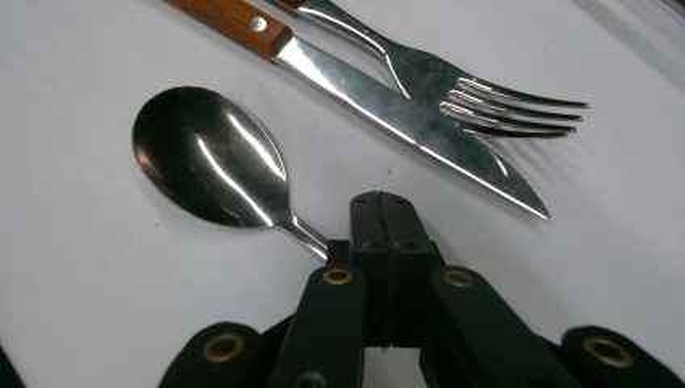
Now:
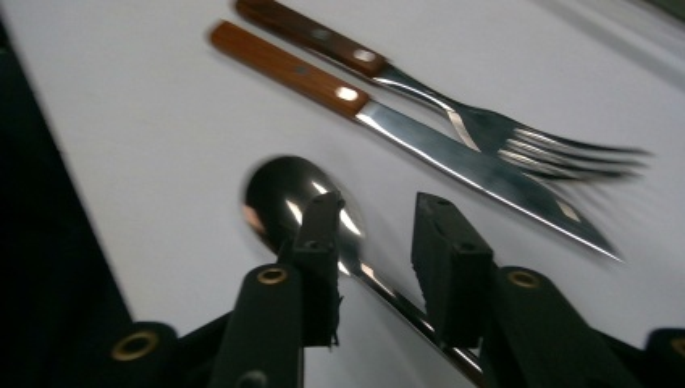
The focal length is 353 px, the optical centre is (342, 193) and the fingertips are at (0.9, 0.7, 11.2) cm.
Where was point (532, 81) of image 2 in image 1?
[473, 21]
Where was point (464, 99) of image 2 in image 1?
[398, 37]
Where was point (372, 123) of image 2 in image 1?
[292, 64]
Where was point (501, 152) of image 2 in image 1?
[437, 102]
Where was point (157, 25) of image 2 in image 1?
out of view
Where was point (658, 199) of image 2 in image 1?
[588, 154]
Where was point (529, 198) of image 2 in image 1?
[463, 154]
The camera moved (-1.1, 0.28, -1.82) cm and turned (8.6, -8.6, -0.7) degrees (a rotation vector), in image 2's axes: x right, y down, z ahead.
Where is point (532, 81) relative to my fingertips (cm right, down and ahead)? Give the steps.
In image 1: (473, 21)
Lens distortion: small
Without the rotation = (473, 21) rotated by (-8.6, 8.6, 0.7) degrees = (529, 75)
Shift in y = 75 - 81 = -6 px, too small to triangulate
Depth by eye: about 15.6 cm
Right of the camera = (x - centre x) * depth / focal length = (532 - 342) * 15.6 / 353 = 8.4 cm
Down from the camera = (y - centre y) * depth / focal length = (81 - 193) * 15.6 / 353 = -4.9 cm
From the fingertips = (right, down, depth) - fingertips = (8.4, -4.9, 15.6) - (0.9, 0.7, 11.2) = (7.5, -5.6, 4.4) cm
Between the fingers? no
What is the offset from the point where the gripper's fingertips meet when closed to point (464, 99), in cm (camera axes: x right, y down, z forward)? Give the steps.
In image 1: (398, 37)
Lens distortion: small, but there's too little parallax to triangulate reliably
Depth by eye: about 15.6 cm
Right of the camera = (x - centre x) * depth / focal length = (464 - 342) * 15.6 / 353 = 5.4 cm
Down from the camera = (y - centre y) * depth / focal length = (99 - 193) * 15.6 / 353 = -4.2 cm
From the fingertips = (right, down, depth) - fingertips = (5.4, -4.2, 15.6) - (0.9, 0.7, 11.2) = (4.5, -4.9, 4.4) cm
Between the fingers? no
